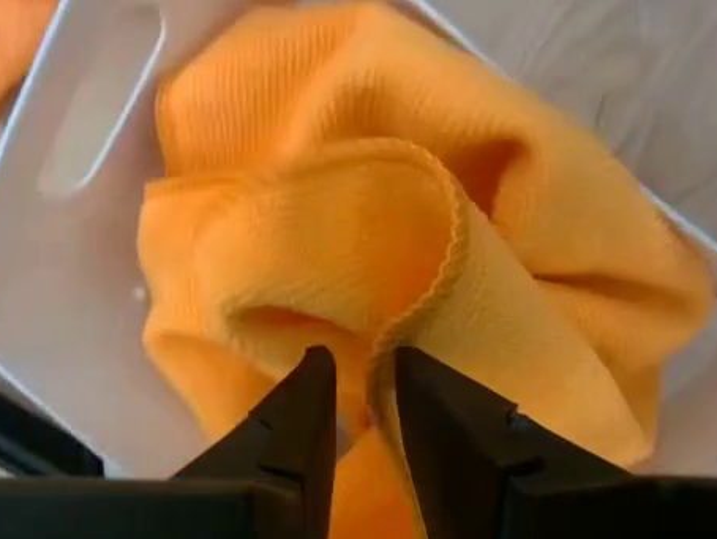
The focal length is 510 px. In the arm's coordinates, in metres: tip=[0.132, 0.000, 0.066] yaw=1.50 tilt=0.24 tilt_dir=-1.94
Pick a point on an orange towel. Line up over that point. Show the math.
Orange towel: at (406, 237)
Where the gripper would land: (362, 379)
Gap right in the image ≈ 0.007 m
Gap up in the image ≈ 0.029 m
Image right, in the arm's axes = (cos(yaw), sin(yaw)) = (cos(1.50), sin(1.50)) = (0.071, 0.997)
Image up, in the arm's axes = (-sin(yaw), cos(yaw)) = (-0.997, 0.071)
Move = gap right × image right + gap up × image up = 0.007 × (0.071, 0.997) + 0.029 × (-0.997, 0.071) = (-0.028, 0.009) m
New position = tip + move = (0.132, 0.000) + (-0.028, 0.009) = (0.104, 0.009) m
Length of the move = √((-0.028)² + 0.009²) = 0.029 m
Already lined up (within 0.02 m)? 0.029 ≥ 0.02, so no
